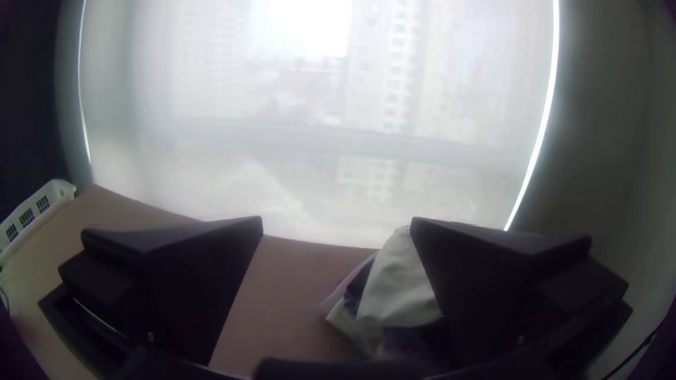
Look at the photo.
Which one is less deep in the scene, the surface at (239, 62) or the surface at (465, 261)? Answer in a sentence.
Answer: That would be the surface at (465, 261).
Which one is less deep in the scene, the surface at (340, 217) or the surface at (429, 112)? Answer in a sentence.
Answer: That would be the surface at (429, 112).
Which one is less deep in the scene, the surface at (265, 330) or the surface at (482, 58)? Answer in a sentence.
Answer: That would be the surface at (265, 330).
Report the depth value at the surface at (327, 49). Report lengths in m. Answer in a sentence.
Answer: It's about 0.516 meters away.
